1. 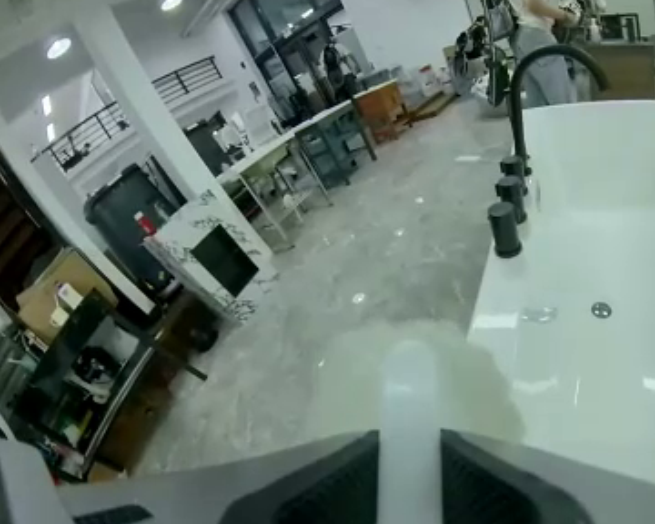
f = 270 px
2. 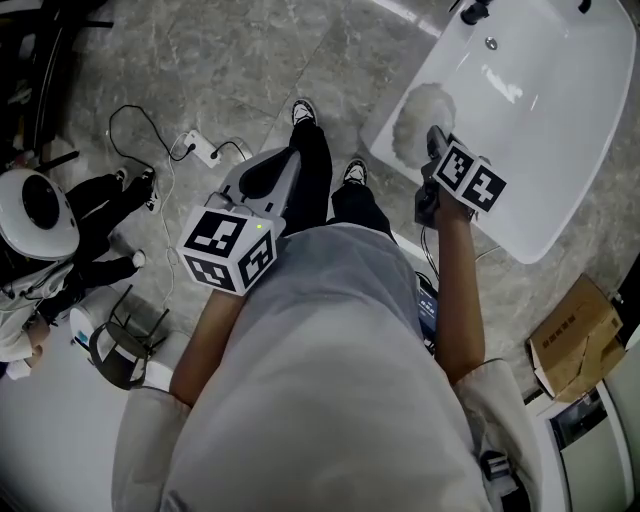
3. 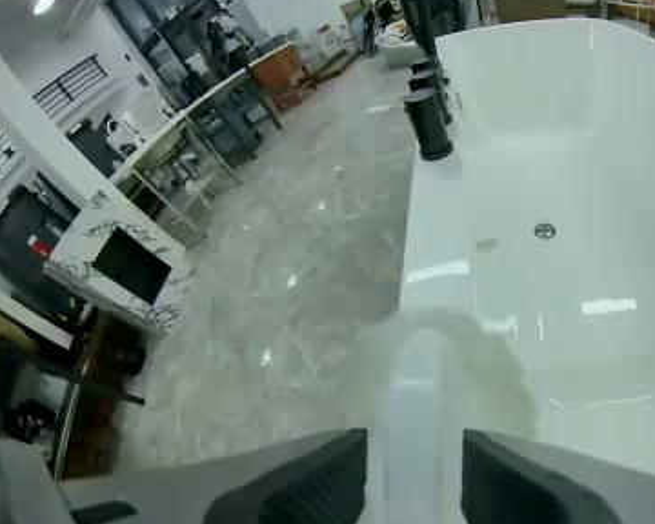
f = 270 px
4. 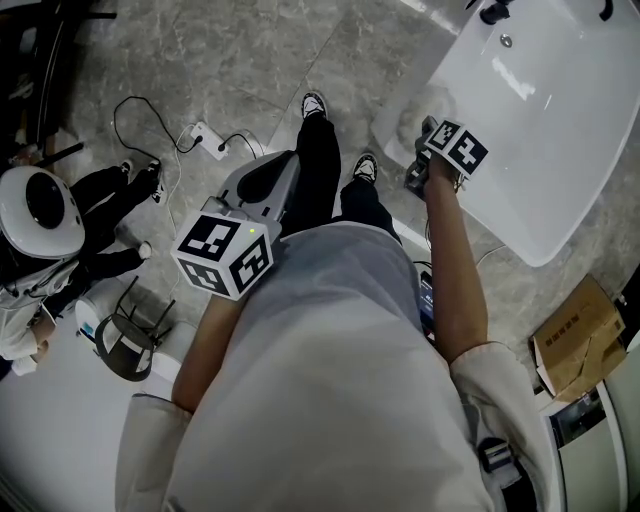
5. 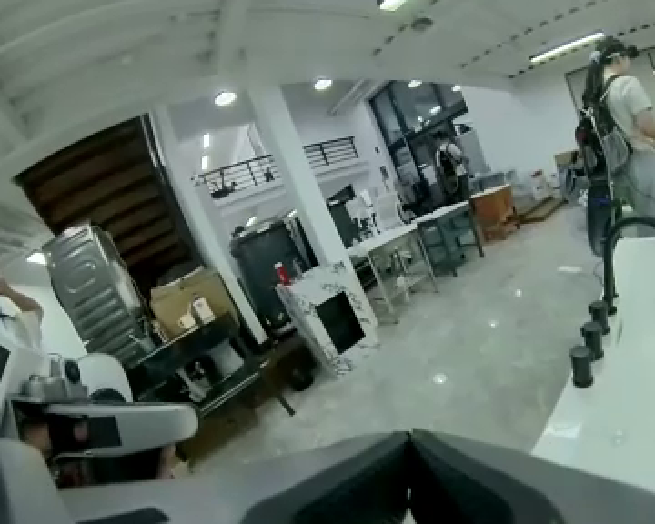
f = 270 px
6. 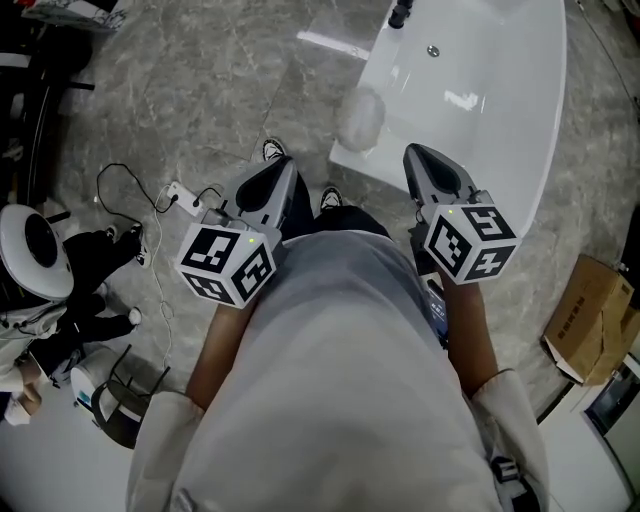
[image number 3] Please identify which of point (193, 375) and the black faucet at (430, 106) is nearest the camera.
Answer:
The black faucet at (430, 106).
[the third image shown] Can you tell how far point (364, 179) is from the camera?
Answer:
5.0 ft.
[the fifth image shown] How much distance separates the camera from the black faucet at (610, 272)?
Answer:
1.5 ft.
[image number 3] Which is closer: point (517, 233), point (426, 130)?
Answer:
Point (426, 130).
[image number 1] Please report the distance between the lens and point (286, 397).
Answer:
3.9 ft.
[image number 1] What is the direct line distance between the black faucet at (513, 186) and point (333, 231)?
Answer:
6.3 ft.
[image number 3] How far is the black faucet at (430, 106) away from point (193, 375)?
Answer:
4.8 ft.
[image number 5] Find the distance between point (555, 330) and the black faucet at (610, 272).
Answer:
3.5 ft.
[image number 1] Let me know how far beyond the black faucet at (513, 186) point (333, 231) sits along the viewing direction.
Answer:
6.2 ft.
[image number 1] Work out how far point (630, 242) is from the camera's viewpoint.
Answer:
2.0 ft.
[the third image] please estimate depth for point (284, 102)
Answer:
12.0 ft.
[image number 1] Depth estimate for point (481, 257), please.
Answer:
3.9 ft.
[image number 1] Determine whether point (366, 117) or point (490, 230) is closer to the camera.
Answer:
Point (490, 230).
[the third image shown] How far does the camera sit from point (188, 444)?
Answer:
3.4 ft.
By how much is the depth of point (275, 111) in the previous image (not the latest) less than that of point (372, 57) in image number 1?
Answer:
9.0 ft.
